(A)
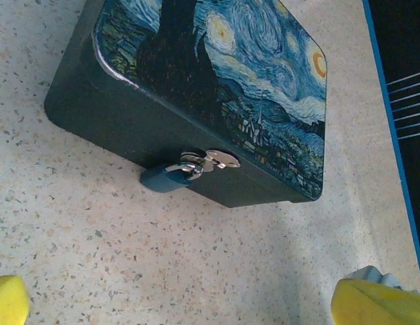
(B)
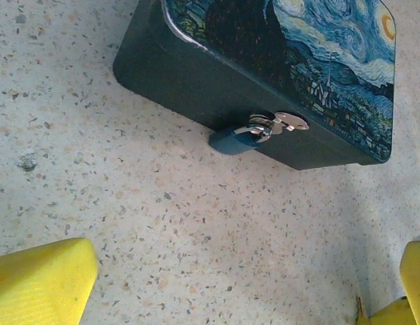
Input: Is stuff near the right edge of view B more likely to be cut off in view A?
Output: No
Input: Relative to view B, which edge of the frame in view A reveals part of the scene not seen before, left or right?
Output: Right
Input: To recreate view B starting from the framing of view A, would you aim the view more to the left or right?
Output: Left
